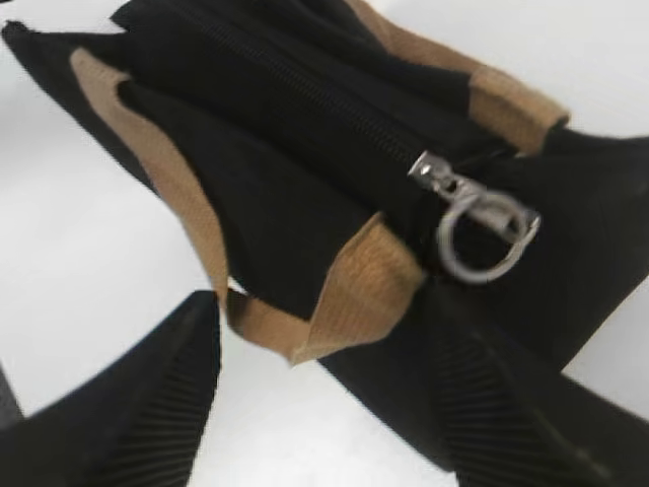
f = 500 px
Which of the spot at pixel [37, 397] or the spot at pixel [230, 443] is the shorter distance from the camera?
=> When the spot at pixel [37, 397] and the spot at pixel [230, 443] are compared by distance to the camera, the closer is the spot at pixel [230, 443].
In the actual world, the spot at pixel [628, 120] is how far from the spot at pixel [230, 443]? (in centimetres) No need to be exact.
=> The direct distance between the spot at pixel [628, 120] and the spot at pixel [230, 443] works out to 32 cm.
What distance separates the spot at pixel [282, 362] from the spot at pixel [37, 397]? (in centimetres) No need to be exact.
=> The estimated distance from the spot at pixel [37, 397] to the spot at pixel [282, 362] is 19 cm.
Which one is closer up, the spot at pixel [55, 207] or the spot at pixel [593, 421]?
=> Of the spot at pixel [55, 207] and the spot at pixel [593, 421], the lower depth value goes to the spot at pixel [593, 421].
